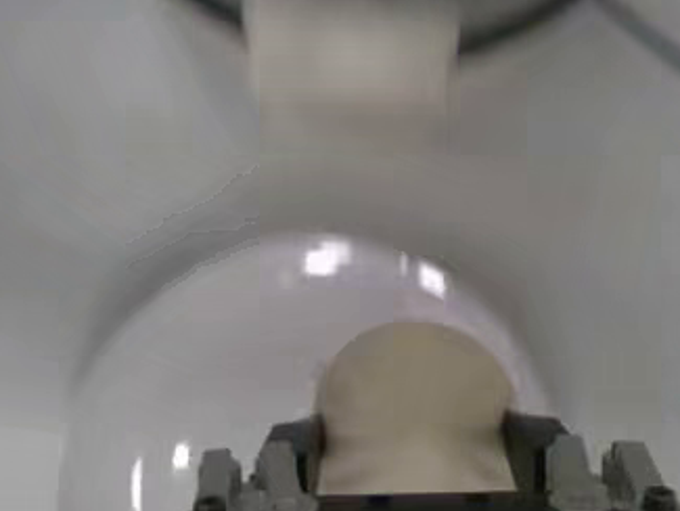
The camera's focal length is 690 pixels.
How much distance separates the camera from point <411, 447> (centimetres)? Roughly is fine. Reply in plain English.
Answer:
Somewhere near 23cm.
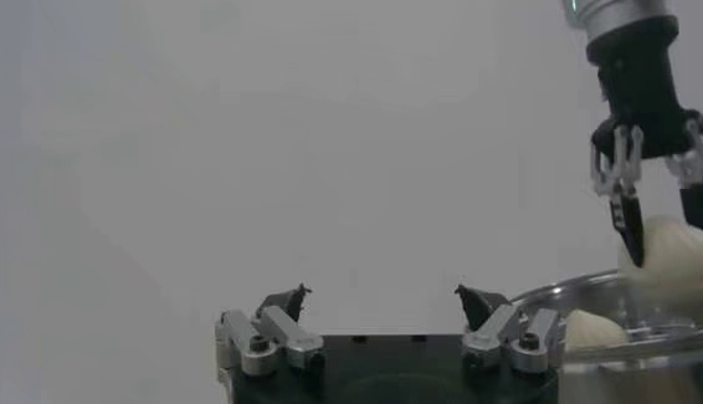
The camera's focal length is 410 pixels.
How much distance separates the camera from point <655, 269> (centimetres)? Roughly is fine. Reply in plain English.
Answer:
Somewhere near 30cm.
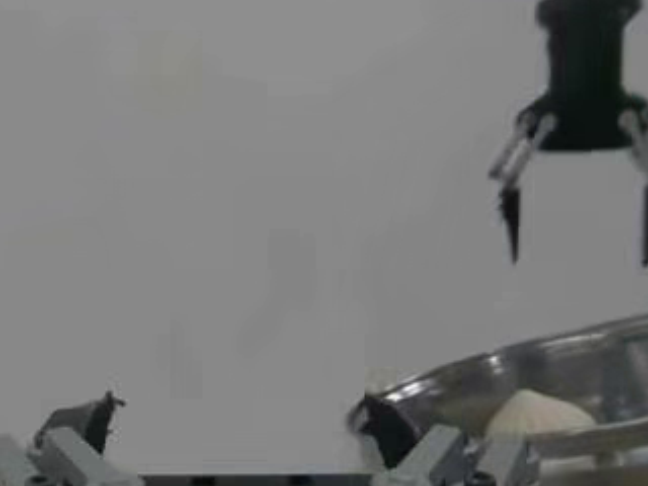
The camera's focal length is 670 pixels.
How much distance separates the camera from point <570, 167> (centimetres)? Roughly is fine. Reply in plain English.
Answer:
Somewhere near 85cm.
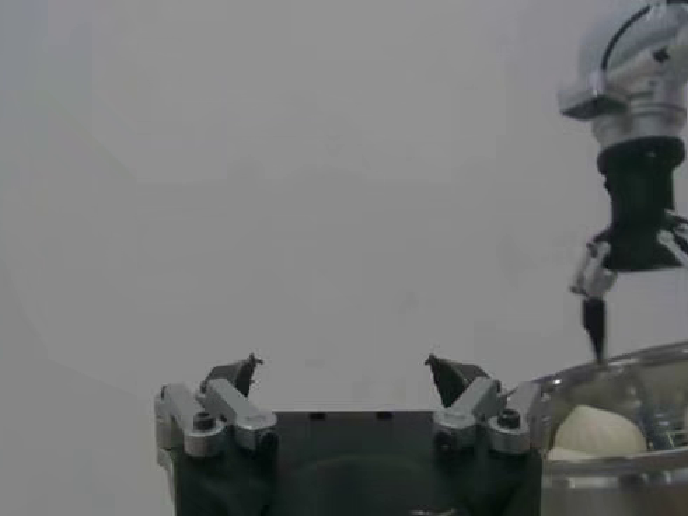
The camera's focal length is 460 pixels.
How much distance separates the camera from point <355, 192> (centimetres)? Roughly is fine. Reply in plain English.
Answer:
Somewhere near 74cm.
